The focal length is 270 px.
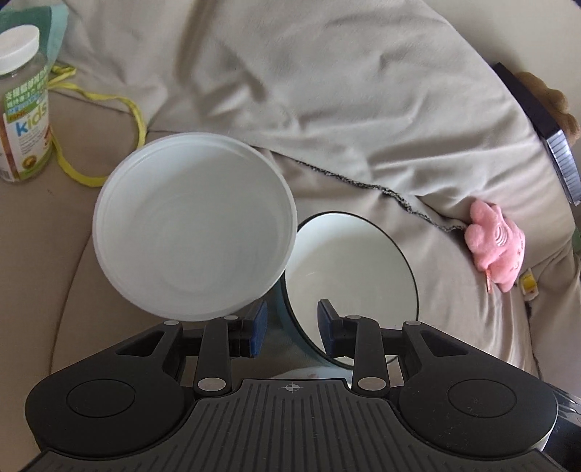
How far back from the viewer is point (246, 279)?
18.5 centimetres

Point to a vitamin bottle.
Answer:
(22, 105)

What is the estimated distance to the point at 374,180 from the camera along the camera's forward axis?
1.304 feet

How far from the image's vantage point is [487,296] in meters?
0.43

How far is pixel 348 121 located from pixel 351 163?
2.50 inches

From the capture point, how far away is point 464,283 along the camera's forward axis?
0.42m

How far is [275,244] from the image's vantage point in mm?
193

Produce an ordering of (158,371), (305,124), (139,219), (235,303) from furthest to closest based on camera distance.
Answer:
1. (305,124)
2. (139,219)
3. (235,303)
4. (158,371)

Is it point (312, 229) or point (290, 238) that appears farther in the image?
point (312, 229)

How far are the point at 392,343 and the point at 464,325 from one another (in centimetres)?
38.8

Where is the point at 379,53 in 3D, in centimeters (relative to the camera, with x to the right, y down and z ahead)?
(10.8, -22.9, 26.6)

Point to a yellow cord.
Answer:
[141, 126]

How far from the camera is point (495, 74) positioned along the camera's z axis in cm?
26.8

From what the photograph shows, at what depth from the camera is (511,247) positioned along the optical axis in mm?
434

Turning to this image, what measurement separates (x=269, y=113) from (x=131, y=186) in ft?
0.76

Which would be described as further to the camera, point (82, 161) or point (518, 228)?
point (518, 228)

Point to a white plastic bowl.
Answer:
[194,226]

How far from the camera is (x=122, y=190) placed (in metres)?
0.17

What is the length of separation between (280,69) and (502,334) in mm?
638

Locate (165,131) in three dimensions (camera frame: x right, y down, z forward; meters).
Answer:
(-0.170, -0.144, 0.315)
